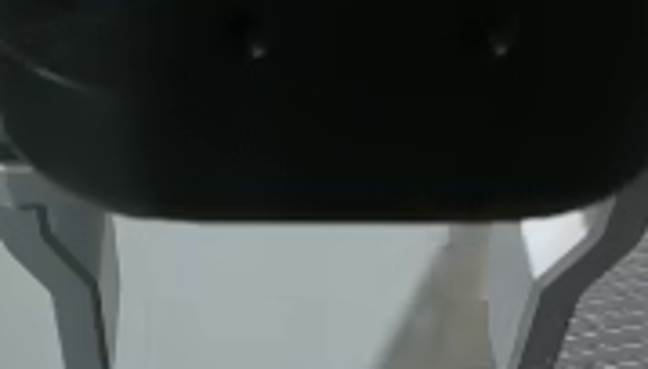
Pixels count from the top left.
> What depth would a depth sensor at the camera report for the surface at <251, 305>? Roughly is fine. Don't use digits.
One hundred forty-two centimetres.
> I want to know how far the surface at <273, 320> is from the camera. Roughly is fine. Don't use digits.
One hundred forty-two centimetres.
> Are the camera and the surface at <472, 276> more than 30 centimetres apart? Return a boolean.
True
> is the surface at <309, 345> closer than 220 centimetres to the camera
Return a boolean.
True
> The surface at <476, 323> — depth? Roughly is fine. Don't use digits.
Fifty-three centimetres.
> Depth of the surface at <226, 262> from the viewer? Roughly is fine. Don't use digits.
One hundred forty-one centimetres.
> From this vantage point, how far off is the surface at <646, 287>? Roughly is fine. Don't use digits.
Sixty centimetres.
